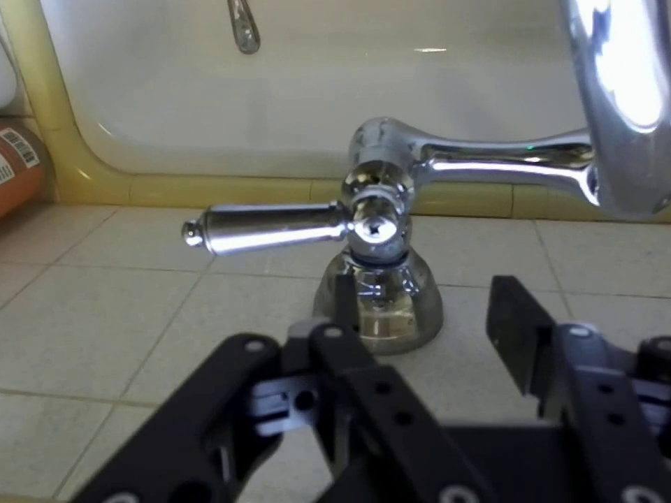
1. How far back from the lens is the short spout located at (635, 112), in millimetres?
The short spout located at (635, 112) sits about 162 mm away.
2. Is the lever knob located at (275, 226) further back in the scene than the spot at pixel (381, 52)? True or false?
false
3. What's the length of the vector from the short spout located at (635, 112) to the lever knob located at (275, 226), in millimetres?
It's about 123 mm.
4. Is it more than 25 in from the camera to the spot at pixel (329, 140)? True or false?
false
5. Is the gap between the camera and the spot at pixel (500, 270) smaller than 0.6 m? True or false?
true
